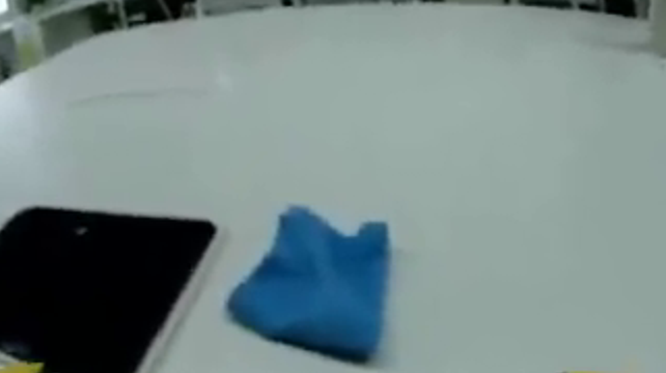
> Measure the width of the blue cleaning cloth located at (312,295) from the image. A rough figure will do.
In reality, the blue cleaning cloth located at (312,295) is 8 centimeters wide.
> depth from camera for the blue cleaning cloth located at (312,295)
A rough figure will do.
Along the camera's viewing axis, the blue cleaning cloth located at (312,295) is 24 centimeters out.
